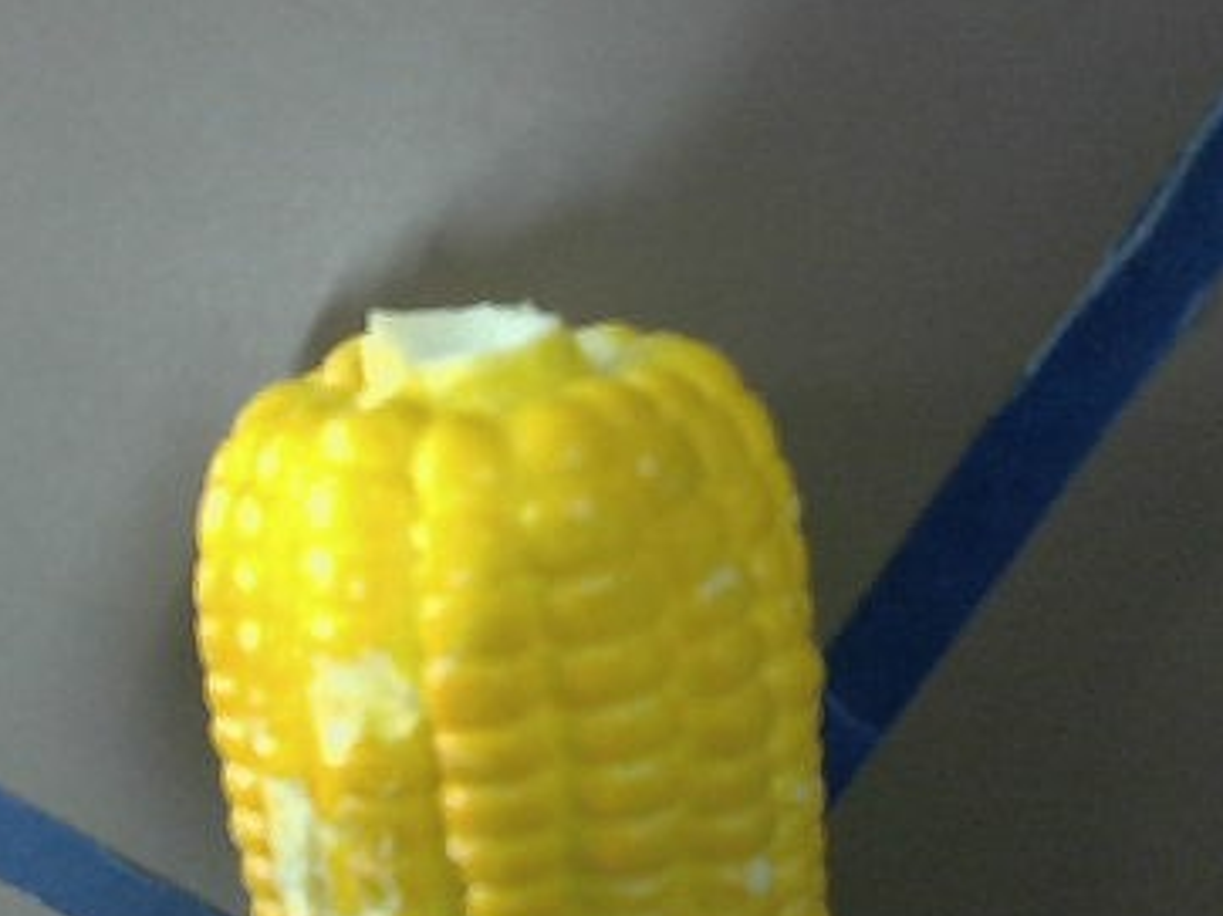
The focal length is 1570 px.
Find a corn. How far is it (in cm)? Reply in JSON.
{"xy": [511, 667], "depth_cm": 11.1}
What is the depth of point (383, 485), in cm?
11.2
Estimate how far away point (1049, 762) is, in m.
0.157
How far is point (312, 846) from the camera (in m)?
0.121
